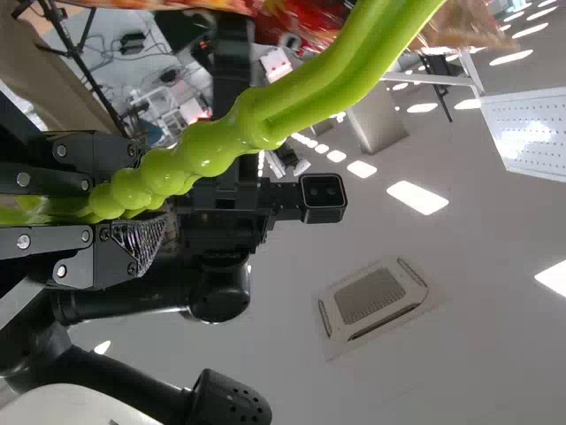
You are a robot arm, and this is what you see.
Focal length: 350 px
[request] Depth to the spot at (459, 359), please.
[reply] 195 cm
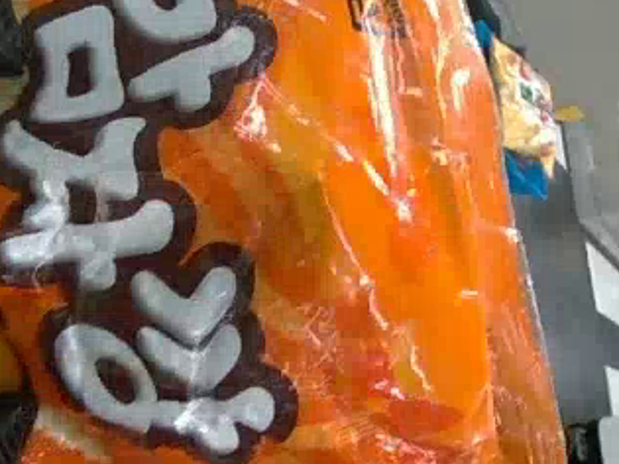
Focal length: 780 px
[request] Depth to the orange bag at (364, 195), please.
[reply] 15 cm
